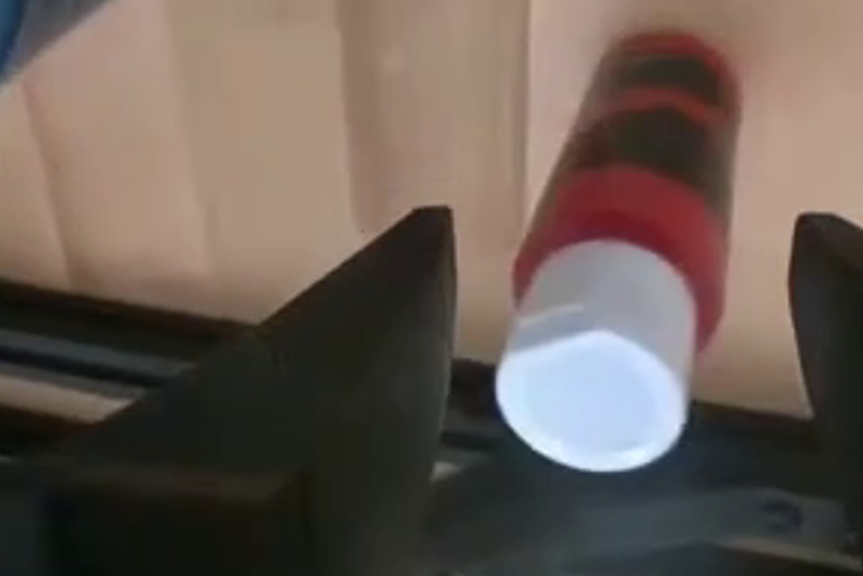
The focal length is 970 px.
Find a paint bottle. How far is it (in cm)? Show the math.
Position in the image: (625, 249)
Edge pixels: (534, 219), (724, 282)
Apparent size = √((724 - 534)² + (282 - 219)²) = 200 px
Physical size ≈ 3.1 cm
Distance = focal length · physical size / apparent size = 970 · 3.1 / 200 = 15.0 cm
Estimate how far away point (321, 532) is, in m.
0.063
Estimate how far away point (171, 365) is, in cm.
26.6
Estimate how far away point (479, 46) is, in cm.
21.8
